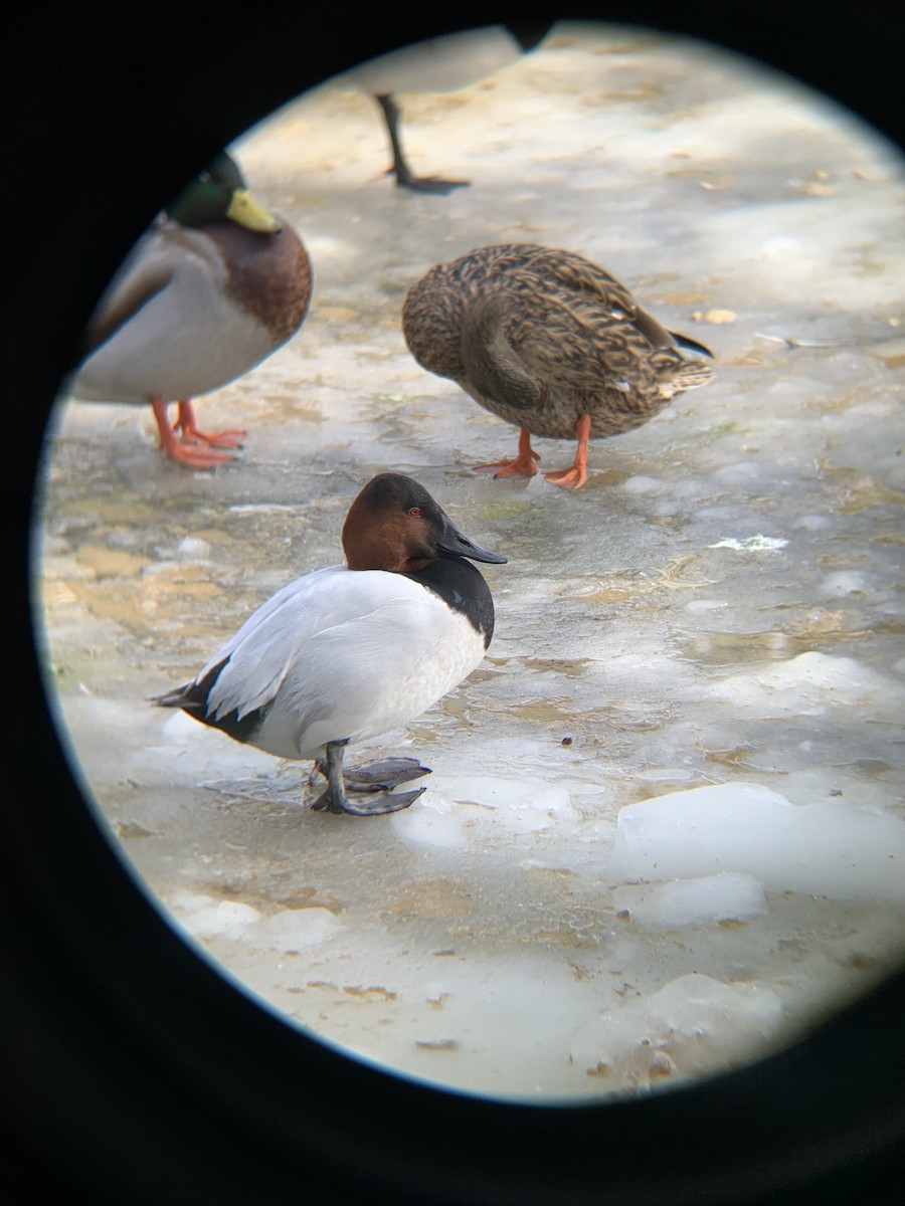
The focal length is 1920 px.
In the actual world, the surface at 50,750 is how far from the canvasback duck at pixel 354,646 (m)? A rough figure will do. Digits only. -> 0.6
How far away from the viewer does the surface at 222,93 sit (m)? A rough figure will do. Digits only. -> 1.2
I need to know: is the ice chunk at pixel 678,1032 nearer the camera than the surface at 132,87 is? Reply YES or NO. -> NO
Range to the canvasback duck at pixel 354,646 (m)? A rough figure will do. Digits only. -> 1.9
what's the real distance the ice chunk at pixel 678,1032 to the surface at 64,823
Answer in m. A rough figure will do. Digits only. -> 0.6
